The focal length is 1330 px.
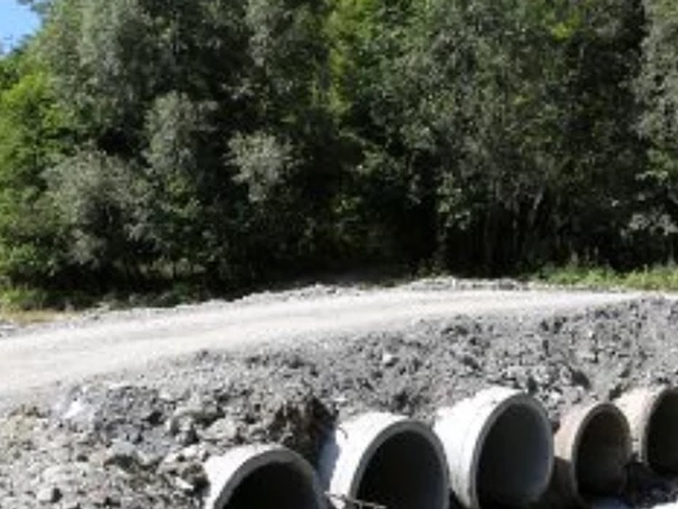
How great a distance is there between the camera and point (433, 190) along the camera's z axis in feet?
103

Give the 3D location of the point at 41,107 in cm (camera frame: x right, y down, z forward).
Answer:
(-766, -381, 3504)

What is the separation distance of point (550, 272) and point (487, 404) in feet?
50.7

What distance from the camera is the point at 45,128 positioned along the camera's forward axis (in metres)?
34.3

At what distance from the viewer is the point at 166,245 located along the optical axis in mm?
31556

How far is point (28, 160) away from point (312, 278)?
816 cm

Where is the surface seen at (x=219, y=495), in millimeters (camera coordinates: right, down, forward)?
(-850, 1735, 9781)

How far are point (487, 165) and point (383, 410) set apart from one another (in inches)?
691

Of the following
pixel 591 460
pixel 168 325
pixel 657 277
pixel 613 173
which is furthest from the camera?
pixel 613 173

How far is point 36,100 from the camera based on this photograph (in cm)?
3536

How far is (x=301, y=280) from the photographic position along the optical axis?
106 ft

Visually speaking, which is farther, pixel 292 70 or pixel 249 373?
pixel 292 70

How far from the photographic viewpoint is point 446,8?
29687 millimetres

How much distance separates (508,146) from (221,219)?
6.87m

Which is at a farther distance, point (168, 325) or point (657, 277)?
point (657, 277)

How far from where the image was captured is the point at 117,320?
60.4ft

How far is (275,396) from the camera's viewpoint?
11.5 meters

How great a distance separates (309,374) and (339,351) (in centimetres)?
103

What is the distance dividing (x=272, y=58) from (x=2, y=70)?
55.4 ft

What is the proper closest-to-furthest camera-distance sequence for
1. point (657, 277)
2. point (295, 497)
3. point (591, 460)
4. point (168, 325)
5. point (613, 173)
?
point (295, 497) < point (591, 460) < point (168, 325) < point (657, 277) < point (613, 173)

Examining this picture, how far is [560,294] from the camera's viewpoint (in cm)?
2007

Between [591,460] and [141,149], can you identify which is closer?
[591,460]

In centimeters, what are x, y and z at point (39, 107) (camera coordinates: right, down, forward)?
(-772, -382, 3514)
